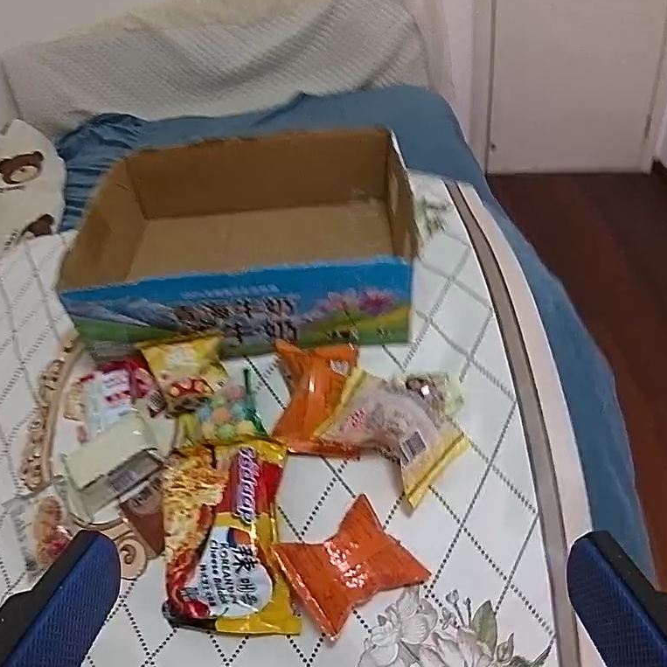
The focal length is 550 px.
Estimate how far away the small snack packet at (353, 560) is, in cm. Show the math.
Actual size ≈ 8.7 cm
Edge pixels: (297, 596), (391, 536)
Size in the image = √((391 - 297)² + (596 - 536)²) = 112 px
Distance from the camera = focal length · actual size / size in the image = 550 · 8.7 / 112 = 42.7 cm
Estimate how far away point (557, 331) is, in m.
0.546
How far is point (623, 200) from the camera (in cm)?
197.4
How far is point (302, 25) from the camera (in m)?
1.523
